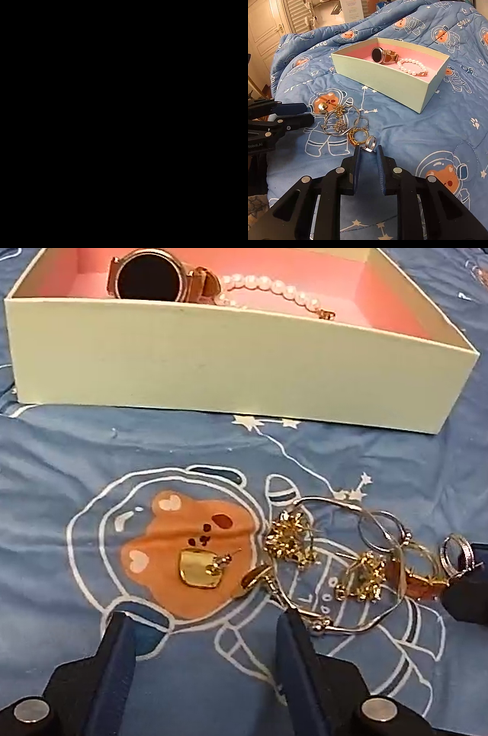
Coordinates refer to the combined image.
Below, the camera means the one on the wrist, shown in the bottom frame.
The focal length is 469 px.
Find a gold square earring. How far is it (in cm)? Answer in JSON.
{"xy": [199, 573], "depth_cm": 14.1}
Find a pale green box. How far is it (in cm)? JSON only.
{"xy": [232, 370], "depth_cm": 17.9}
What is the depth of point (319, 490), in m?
0.17
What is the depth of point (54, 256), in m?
0.20
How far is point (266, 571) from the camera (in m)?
0.15
